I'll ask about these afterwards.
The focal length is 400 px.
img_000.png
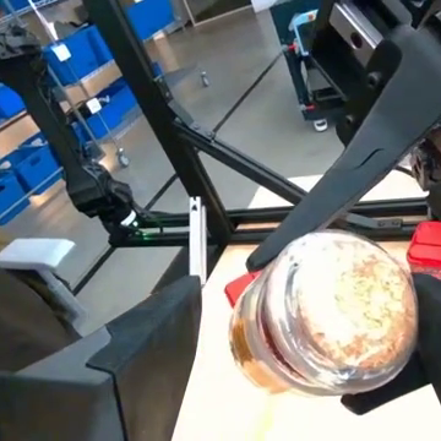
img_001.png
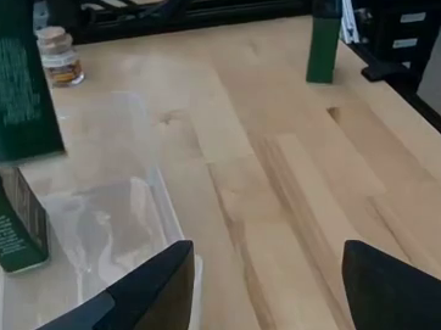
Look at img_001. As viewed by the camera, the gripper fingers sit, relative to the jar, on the right.
